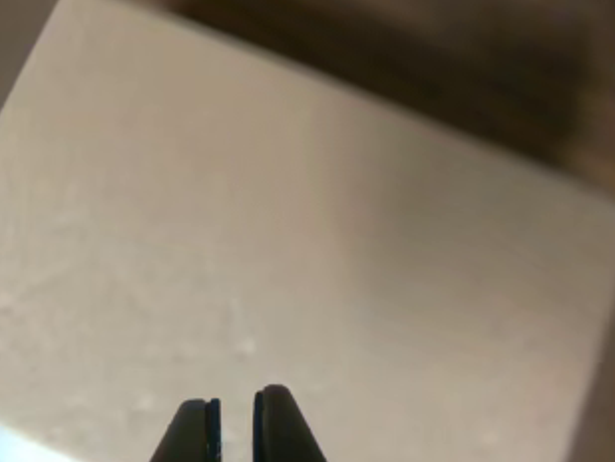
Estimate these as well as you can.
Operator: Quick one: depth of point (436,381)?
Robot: 21.2 cm.
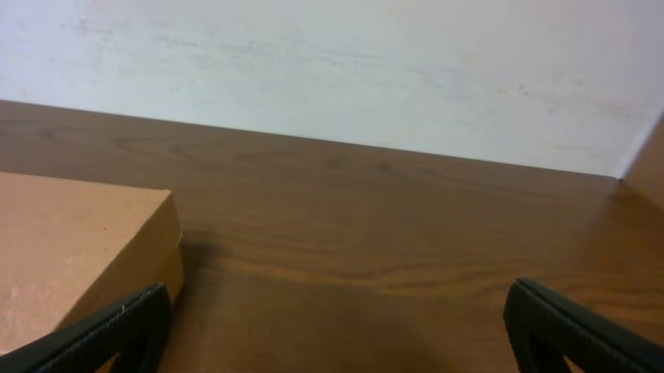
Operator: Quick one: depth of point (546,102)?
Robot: 57.5 cm.
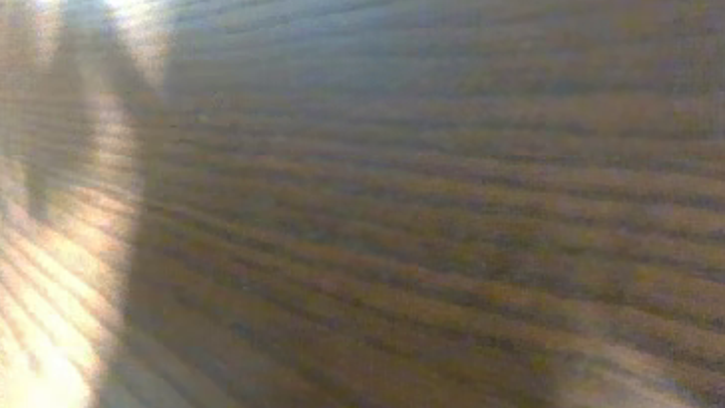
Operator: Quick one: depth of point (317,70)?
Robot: 18.1 cm.
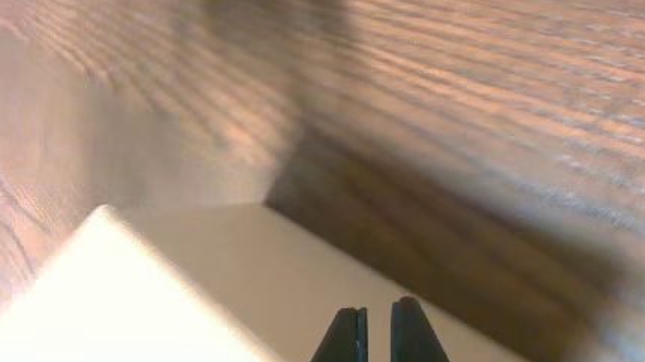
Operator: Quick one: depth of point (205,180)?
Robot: 35.4 cm.
